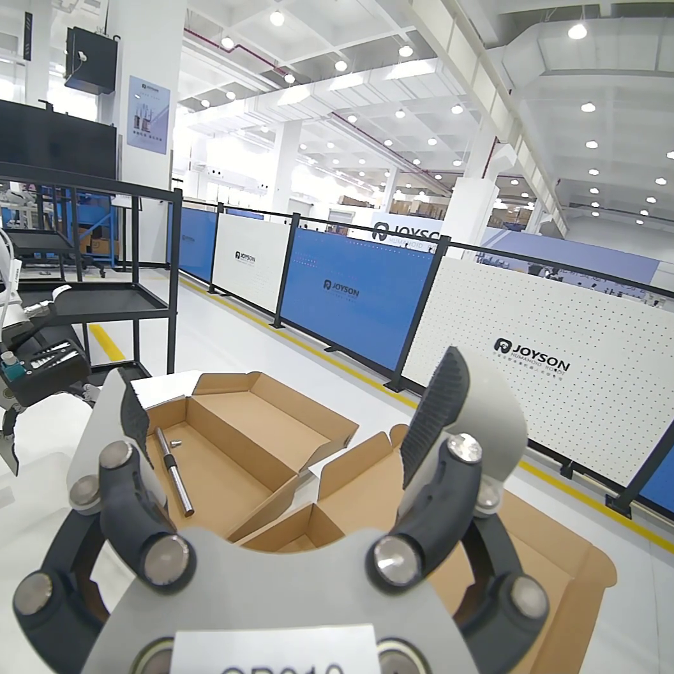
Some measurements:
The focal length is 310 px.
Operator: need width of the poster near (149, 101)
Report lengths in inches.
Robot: about 13.2 in
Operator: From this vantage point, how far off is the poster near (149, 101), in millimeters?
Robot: about 2506 mm
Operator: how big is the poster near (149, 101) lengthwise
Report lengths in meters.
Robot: about 0.546 m
